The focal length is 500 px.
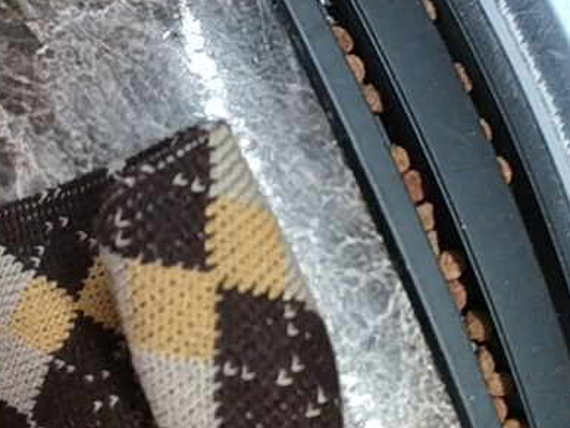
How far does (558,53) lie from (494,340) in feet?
0.284

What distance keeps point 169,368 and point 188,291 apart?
0.011m

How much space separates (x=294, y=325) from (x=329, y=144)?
5.2cm

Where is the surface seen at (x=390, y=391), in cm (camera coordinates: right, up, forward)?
(2.3, -4.0, 10.7)

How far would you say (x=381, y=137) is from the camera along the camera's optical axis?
114mm

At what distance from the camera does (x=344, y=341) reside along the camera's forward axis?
10.5cm

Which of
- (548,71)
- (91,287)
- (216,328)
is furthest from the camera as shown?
(548,71)

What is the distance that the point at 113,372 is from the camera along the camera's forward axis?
78 millimetres

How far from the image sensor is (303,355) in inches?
2.63

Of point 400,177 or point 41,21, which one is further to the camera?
point 400,177

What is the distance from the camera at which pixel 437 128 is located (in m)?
0.118

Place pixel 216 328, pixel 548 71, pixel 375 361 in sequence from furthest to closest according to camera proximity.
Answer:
pixel 548 71 > pixel 375 361 > pixel 216 328

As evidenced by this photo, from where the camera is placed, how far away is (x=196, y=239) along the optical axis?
6.3cm

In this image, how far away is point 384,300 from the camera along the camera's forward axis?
0.109 m

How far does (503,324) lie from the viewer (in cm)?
11.8

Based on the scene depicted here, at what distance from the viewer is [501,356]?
119 millimetres

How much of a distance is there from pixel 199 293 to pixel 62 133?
0.052 meters

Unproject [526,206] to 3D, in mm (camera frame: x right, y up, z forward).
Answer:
(67, 2, 130)

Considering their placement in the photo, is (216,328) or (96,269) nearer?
(216,328)

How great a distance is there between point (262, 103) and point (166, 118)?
0.021m

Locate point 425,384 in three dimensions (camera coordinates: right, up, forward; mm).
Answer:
(32, -40, 110)

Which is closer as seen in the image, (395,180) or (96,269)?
(96,269)
